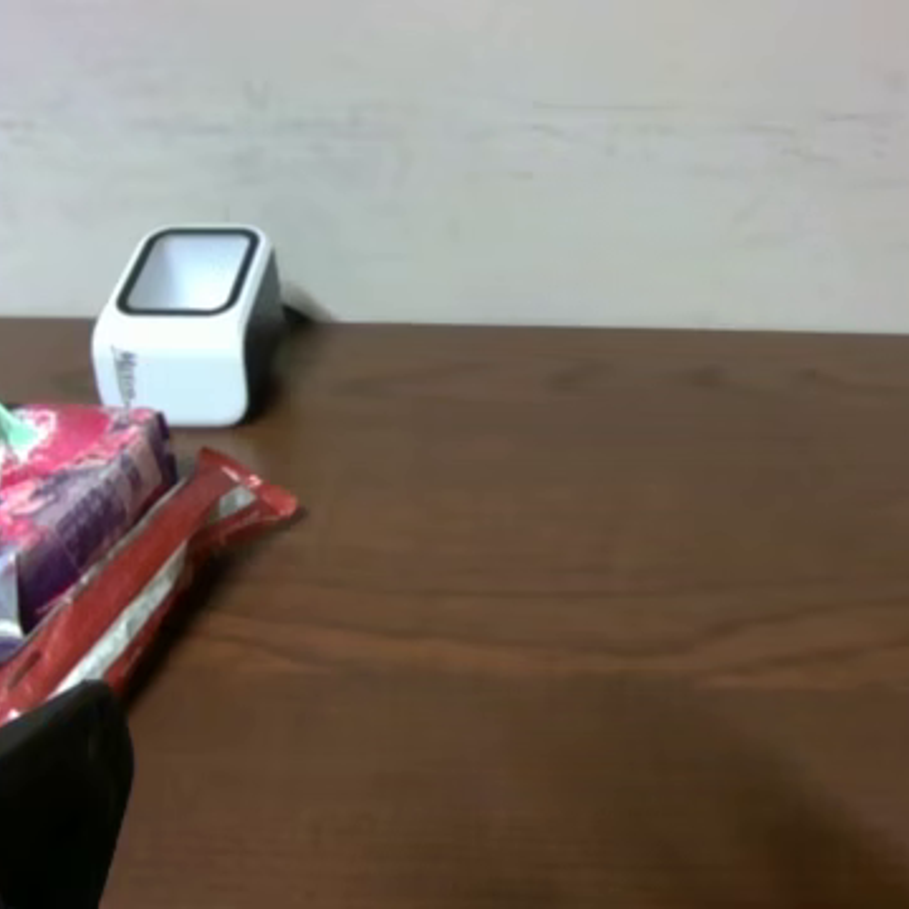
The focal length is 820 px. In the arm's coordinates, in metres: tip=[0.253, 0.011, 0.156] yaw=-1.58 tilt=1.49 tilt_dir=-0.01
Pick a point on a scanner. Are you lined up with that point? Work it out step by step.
Scanner: at (190, 321)
Spot straight below the gripper: below the picture
Offset right in the picture ≈ -0.187 m
Offset up in the picture ≈ 0.363 m
Picture right, in the arm's axes = (cos(yaw), sin(yaw)) = (cos(-1.58), sin(-1.58)) = (-0.009, -1.000)
Picture up, in the arm's axes = (-sin(yaw), cos(yaw)) = (1.000, -0.009)
Move = offset right · picture right + offset up · picture up = -0.187 · (-0.009, -1.000) + 0.363 · (1.000, -0.009) = (0.365, 0.184) m
New position = tip + move = (0.253, 0.011) + (0.365, 0.184) = (0.618, 0.195) m
Length of the move = √(0.365² + 0.184²) = 0.409 m
Lined up (within 0.02 m)? 0.409 ≥ 0.02, so no
